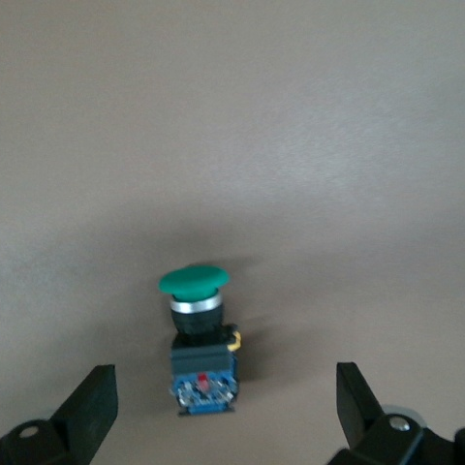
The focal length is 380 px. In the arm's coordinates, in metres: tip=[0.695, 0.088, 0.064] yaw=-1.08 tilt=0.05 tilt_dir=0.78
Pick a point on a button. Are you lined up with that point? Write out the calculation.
Button: at (199, 341)
Where the gripper would land: (231, 338)
Error right in the picture: about -0.019 m
Error up in the picture: about -0.001 m
Picture right, in the arm's axes = (cos(yaw), sin(yaw)) = (cos(-1.08), sin(-1.08)) = (0.471, -0.882)
Picture up, in the arm's axes = (-sin(yaw), cos(yaw)) = (0.882, 0.471)
Move = error right * picture right + error up * picture up = -0.019 * (0.471, -0.882) + (-0.001) * (0.882, 0.471) = (-0.010, 0.016) m
New position = tip + move = (0.695, 0.088) + (-0.010, 0.016) = (0.685, 0.104) m
Distance to move = sqrt((-0.010)^2 + 0.016^2) = 0.019 m
Lined up (within 0.02 m)? 0.019 < 0.02, so yes
